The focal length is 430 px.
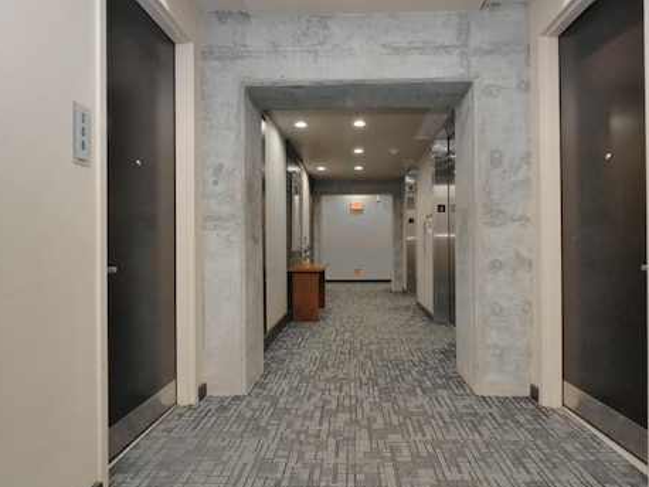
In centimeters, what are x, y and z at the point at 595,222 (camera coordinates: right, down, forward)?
(161, -12, 246)

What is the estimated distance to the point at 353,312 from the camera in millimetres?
7337

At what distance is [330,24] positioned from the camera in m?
3.26

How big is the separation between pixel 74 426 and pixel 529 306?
2.82 m

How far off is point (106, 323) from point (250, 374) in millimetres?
1495

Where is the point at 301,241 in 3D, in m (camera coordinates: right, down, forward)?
(-0.43, -0.04, 8.59)

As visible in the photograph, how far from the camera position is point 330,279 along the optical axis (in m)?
13.1

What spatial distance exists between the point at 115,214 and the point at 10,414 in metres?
1.12

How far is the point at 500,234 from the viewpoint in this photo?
3.09 meters

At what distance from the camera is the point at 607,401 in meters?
2.37

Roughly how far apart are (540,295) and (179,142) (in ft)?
9.03

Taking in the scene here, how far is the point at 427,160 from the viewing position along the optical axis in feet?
24.3

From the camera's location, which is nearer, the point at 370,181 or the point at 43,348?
the point at 43,348

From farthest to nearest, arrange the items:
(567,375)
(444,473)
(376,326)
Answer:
(376,326) > (567,375) > (444,473)

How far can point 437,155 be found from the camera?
6499 mm

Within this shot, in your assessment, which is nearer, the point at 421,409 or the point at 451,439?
the point at 451,439

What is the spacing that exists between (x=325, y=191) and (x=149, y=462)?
9.27 meters

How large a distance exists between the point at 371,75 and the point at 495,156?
3.57 ft

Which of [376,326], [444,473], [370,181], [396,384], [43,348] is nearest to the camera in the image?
[43,348]

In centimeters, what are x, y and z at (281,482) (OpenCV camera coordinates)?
(-20, 115, 208)

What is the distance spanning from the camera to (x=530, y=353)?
121 inches

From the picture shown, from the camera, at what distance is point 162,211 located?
2936 mm
